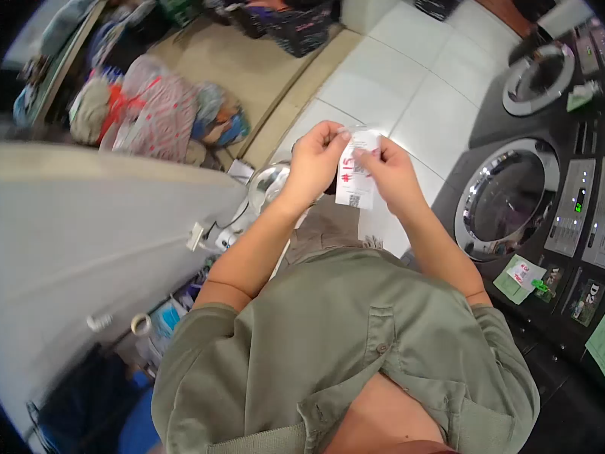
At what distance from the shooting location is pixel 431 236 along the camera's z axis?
0.26 m

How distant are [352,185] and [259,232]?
0.14 metres

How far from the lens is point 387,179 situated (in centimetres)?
26.6

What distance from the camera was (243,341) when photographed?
0.582 ft

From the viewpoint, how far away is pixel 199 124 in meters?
0.93

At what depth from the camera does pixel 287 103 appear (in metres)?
1.14

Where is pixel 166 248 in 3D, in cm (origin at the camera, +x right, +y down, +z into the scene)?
(-55.7, 8.1, 83.3)

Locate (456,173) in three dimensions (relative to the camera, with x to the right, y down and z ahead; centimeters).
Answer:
(80.3, -28.7, 100.4)

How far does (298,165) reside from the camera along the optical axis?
0.919 feet

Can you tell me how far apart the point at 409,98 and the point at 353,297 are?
130.1cm

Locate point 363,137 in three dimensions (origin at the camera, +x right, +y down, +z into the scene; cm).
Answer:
(7.8, -11.7, 27.9)

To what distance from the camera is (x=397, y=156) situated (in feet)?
0.87

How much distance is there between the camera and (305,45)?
0.98 metres

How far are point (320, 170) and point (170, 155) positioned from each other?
2.631ft

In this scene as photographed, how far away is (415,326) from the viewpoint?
0.643ft
